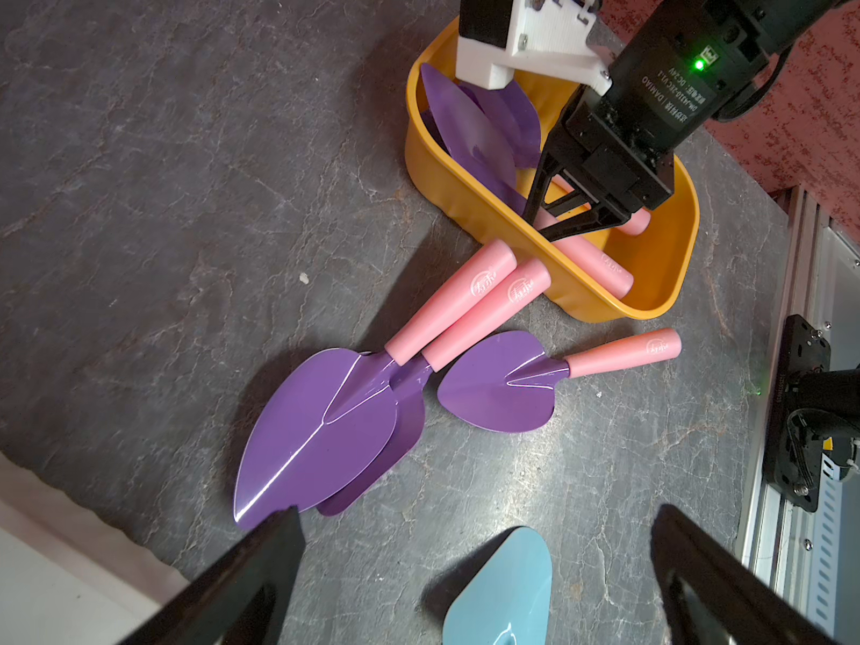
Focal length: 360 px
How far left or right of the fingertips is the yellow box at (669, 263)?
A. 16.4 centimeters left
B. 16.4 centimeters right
B
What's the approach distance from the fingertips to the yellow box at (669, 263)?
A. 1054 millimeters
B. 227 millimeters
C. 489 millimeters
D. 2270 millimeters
B
